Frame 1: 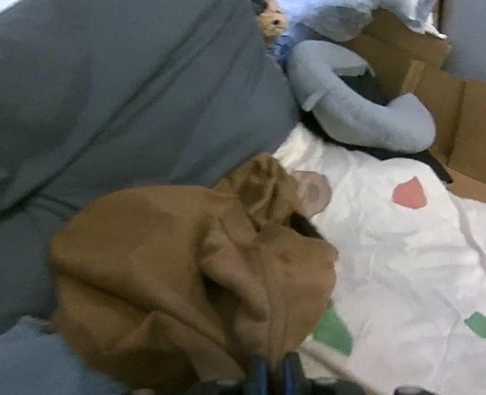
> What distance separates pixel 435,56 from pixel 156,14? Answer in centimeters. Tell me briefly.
About 54.5 cm apart.
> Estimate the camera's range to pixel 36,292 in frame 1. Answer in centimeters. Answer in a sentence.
That's 35.2 cm.
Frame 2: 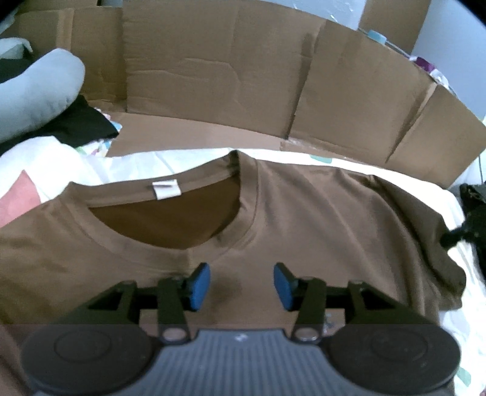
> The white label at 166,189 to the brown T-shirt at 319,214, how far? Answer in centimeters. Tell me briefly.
15.9 cm
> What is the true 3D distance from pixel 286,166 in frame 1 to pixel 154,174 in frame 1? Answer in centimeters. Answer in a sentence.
The distance is about 22.1 cm.
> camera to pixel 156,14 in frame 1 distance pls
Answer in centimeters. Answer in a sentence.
The depth is 44.8 cm.
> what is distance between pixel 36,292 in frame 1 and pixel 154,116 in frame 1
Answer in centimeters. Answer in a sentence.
It's about 25.2 cm.
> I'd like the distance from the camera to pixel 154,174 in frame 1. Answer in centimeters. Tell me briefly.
Roughly 47.8 cm from the viewpoint.
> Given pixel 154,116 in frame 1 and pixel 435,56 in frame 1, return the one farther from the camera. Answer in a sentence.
Pixel 435,56 in frame 1 sits farther back.
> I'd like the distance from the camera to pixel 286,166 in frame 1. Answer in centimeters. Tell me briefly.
Roughly 60.1 cm from the viewpoint.
